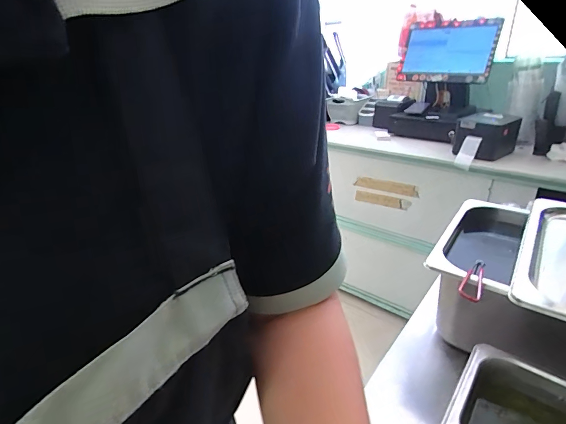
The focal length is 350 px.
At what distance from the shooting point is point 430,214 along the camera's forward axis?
1.281 meters

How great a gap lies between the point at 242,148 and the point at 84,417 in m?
0.118

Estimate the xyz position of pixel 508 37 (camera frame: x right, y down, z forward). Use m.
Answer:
(0.809, -0.626, 1.246)

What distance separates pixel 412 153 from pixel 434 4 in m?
0.650

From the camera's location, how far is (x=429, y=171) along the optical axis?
1269 millimetres

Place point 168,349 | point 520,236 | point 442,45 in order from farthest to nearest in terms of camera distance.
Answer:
point 442,45 > point 520,236 > point 168,349

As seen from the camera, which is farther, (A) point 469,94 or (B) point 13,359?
(A) point 469,94

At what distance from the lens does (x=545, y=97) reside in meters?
1.117

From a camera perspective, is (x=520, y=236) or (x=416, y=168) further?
(x=416, y=168)

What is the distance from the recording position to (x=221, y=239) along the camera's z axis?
0.153 metres

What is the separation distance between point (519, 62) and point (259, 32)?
4.630 feet

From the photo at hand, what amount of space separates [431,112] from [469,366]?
123.1 cm

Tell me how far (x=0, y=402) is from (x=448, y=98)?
158.8cm

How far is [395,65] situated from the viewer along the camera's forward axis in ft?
5.264

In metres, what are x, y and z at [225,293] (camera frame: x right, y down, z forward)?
(-0.026, 0.037, 0.159)

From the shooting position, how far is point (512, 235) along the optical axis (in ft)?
1.790

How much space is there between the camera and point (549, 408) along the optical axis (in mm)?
384

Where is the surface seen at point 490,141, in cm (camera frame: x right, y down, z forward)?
(65.2, -22.2, 109.2)

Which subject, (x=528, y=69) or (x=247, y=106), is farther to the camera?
(x=528, y=69)

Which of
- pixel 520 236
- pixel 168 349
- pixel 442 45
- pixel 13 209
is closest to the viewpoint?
pixel 13 209

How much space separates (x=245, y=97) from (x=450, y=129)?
127.5 centimetres

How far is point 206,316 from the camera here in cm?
15.1

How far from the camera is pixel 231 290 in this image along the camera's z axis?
163 mm
